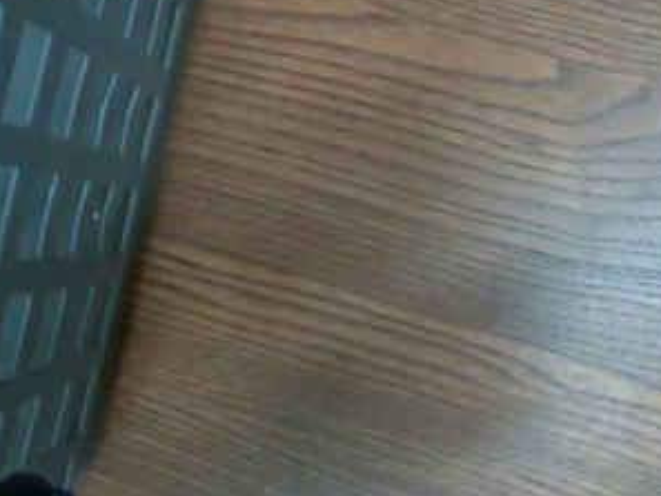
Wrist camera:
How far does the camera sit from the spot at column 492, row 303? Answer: 0.307 metres.
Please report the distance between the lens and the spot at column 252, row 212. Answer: 0.326 metres.
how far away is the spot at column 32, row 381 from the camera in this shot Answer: 0.246 metres.
